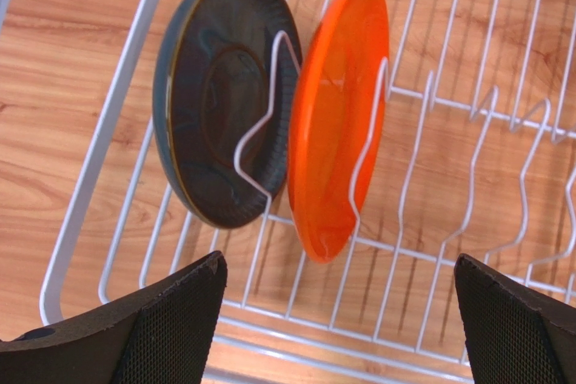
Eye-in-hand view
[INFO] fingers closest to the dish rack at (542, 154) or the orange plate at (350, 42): The orange plate.
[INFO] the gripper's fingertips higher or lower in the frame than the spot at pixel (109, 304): Higher.
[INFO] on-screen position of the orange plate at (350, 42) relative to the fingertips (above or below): Above.
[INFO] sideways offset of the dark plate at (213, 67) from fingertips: 61 mm left.
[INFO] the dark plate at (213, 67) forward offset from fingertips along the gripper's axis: 92 mm.
